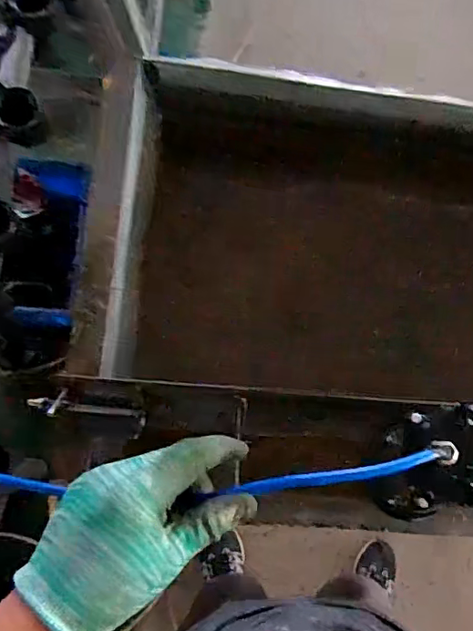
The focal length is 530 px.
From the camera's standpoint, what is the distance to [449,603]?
1.214 meters

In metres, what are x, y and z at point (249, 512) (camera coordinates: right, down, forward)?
(0.009, 0.132, 0.333)

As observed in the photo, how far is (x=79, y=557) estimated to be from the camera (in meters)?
0.299

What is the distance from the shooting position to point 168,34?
5.813ft

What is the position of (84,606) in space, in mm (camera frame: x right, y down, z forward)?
(-84, 165, 291)

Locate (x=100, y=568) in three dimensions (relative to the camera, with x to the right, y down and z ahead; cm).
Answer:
(-7.5, 14.6, 29.8)

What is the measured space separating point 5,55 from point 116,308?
1.144ft

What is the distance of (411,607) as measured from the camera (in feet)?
4.093

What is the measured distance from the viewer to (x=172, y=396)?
0.660 metres

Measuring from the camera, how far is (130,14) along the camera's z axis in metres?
1.288

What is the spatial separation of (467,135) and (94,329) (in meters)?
0.608

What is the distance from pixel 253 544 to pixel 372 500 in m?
0.856

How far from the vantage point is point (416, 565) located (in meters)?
1.277

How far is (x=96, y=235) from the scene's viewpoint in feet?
2.434

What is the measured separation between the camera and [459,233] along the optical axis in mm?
847
